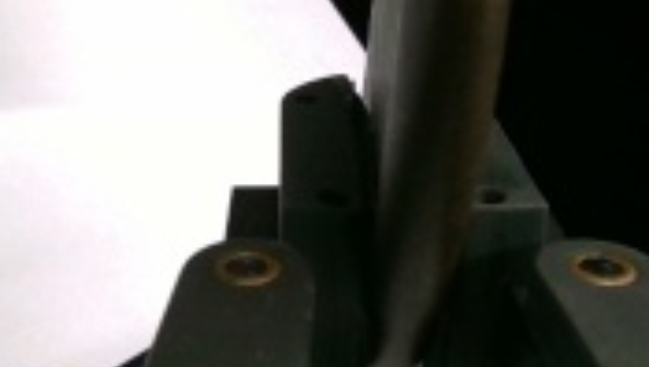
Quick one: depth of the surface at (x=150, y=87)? around 35.8cm
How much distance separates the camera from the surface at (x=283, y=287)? around 7.5cm
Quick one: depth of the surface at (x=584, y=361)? around 6.7cm
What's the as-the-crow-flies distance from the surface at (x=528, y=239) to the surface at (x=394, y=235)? around 1.6cm
